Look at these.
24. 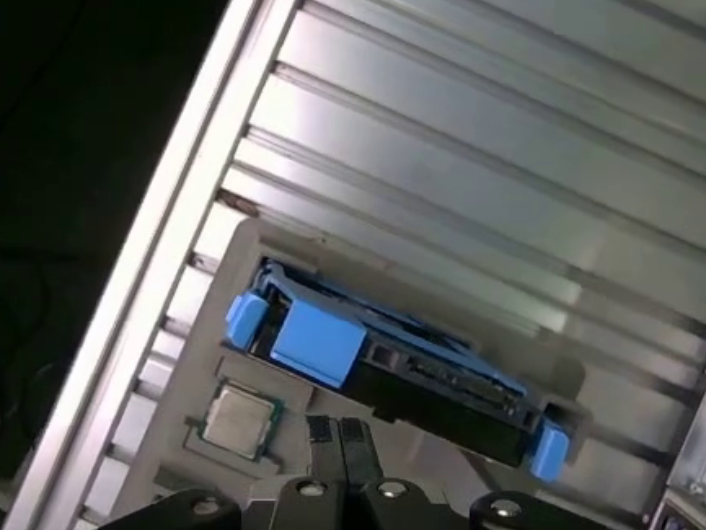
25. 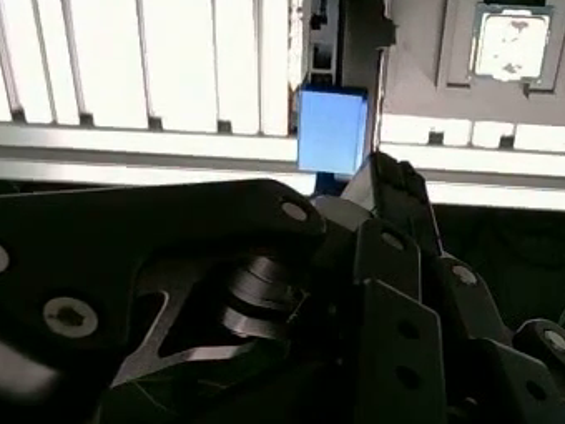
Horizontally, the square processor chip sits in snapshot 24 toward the left.
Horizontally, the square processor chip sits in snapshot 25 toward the right.
